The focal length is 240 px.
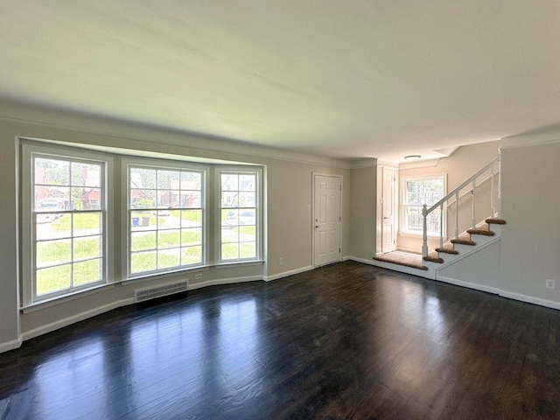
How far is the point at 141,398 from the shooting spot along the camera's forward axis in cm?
179

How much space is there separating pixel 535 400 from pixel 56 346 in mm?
4178

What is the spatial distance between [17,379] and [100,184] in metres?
2.12

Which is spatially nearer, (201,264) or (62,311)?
(62,311)

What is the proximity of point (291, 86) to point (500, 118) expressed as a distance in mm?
2487

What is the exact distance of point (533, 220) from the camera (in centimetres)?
338

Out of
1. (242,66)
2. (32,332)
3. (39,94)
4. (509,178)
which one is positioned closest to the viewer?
(242,66)

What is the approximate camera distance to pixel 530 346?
241 centimetres

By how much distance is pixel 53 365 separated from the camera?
216 cm

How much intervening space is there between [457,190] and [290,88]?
3989 mm

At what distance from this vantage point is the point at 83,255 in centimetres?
304

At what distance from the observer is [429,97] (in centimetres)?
213

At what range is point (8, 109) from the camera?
91.1 inches

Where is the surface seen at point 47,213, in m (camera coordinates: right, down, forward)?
(-2.63, 0.03, 2.73)

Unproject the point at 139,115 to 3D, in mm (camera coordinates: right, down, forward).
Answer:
(-1520, -1027, 2604)

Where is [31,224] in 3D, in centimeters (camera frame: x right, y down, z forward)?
(-268, 16, 259)

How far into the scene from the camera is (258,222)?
14.8ft

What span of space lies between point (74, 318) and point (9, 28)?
299cm

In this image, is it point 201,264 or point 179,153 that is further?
point 201,264

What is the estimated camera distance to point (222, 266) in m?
4.27

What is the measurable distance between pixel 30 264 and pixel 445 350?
4.39 meters

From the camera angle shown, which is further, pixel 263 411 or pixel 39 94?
pixel 39 94

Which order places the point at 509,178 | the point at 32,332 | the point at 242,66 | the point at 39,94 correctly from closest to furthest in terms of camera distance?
the point at 242,66 < the point at 39,94 < the point at 32,332 < the point at 509,178
